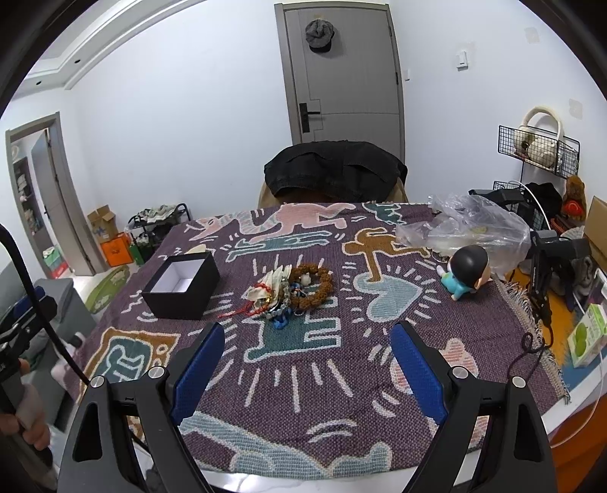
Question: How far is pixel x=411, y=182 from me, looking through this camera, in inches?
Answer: 64.4

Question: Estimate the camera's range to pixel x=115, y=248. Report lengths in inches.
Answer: 77.5

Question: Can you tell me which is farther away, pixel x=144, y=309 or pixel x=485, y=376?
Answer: pixel x=144, y=309

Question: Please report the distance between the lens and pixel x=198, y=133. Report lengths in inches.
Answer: 60.5

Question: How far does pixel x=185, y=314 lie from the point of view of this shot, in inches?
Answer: 13.4

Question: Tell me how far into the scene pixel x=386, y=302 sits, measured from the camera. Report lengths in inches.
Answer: 13.2

